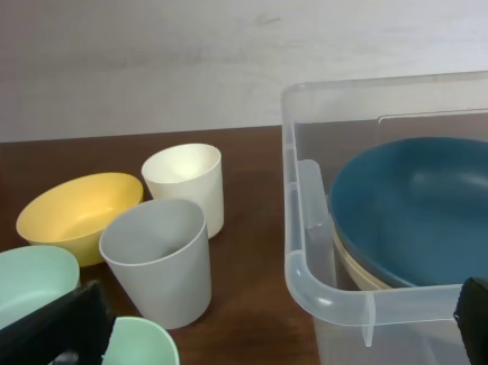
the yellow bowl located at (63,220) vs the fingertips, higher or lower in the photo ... higher
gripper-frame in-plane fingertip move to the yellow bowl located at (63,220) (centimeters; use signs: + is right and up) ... -25, -15
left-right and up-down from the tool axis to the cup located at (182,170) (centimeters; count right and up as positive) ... -11, -9
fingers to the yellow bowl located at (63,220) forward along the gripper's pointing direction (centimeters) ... 26
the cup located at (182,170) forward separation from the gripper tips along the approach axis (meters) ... 0.27
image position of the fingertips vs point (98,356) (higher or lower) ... higher
